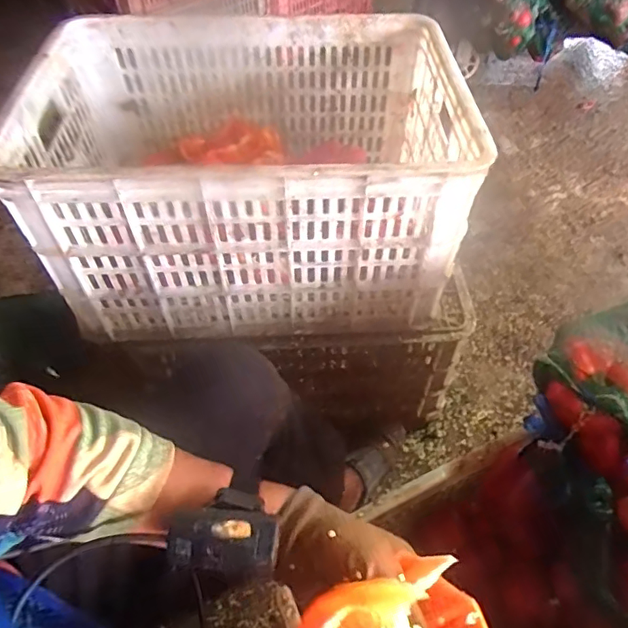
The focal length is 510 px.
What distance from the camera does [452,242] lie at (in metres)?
0.593

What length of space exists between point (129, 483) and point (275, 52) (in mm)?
616

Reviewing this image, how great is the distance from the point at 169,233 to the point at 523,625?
1.978 ft

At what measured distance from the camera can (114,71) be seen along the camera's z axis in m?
0.687

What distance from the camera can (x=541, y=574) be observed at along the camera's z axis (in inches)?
23.17

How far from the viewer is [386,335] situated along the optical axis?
0.713 metres

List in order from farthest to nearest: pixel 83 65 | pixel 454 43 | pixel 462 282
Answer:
pixel 454 43 > pixel 462 282 > pixel 83 65

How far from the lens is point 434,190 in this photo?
0.510 meters

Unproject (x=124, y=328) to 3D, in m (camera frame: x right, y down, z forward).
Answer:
(-0.250, 0.017, 0.691)

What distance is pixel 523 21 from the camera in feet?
4.224

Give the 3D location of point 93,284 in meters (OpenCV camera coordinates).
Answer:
(-0.263, -0.037, 0.620)

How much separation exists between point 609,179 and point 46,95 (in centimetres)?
135.3

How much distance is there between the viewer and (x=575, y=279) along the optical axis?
3.733 ft

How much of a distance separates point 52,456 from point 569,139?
5.162 feet

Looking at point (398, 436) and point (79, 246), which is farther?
point (398, 436)

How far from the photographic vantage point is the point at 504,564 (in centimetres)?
59.5

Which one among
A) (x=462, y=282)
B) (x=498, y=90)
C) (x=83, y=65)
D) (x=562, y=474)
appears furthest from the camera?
(x=498, y=90)

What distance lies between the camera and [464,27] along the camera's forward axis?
1.395 metres

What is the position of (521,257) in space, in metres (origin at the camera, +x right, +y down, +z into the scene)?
(0.483, -0.133, 1.164)

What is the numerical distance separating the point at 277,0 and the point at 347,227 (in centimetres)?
141.5

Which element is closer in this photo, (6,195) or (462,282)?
(6,195)

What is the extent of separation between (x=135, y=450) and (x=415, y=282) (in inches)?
15.47
